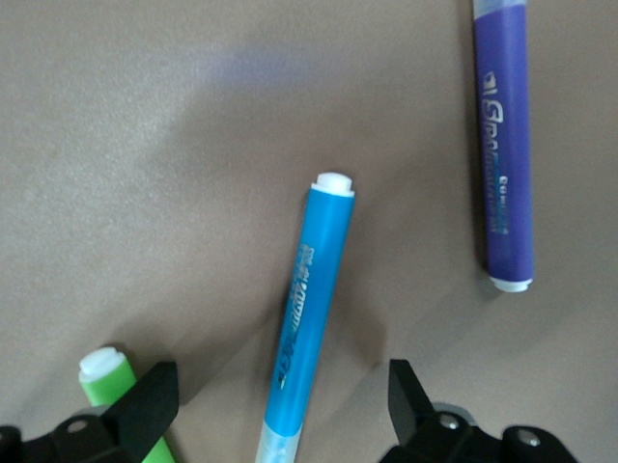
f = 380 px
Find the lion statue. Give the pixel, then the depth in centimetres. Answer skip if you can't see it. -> skip
